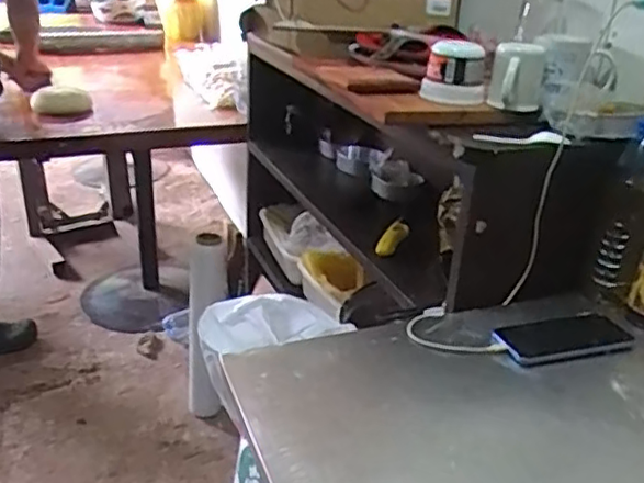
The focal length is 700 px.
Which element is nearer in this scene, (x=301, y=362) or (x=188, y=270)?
(x=301, y=362)

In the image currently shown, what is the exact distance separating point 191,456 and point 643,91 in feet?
4.479

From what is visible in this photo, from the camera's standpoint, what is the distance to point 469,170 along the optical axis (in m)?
0.904

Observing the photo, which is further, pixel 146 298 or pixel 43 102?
pixel 146 298

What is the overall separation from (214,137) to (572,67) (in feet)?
3.682

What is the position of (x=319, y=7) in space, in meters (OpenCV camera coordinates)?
(-0.004, -0.402, 1.201)

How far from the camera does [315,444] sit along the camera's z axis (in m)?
0.706

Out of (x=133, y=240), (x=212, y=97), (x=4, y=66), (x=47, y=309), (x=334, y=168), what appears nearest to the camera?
(x=334, y=168)

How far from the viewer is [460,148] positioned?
2.890 feet

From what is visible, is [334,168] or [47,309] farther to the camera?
[47,309]

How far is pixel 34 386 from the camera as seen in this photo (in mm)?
1980

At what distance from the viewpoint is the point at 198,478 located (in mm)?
1752

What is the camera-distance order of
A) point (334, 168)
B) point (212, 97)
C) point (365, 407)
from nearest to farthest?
point (365, 407) < point (334, 168) < point (212, 97)

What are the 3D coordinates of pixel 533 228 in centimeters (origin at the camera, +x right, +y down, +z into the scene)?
(28.5, -1.7, 94.8)

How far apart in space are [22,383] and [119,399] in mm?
278

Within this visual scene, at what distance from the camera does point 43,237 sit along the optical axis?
2.709 m

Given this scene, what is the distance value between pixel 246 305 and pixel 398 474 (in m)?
0.533

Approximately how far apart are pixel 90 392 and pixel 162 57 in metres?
1.380

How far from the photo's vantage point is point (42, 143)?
174.6 centimetres

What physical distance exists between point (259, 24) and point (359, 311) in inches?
26.45

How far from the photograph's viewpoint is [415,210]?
1457 millimetres

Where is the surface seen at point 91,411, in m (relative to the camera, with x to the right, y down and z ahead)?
(-0.638, 0.469, 1.930)

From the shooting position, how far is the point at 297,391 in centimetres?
77.4
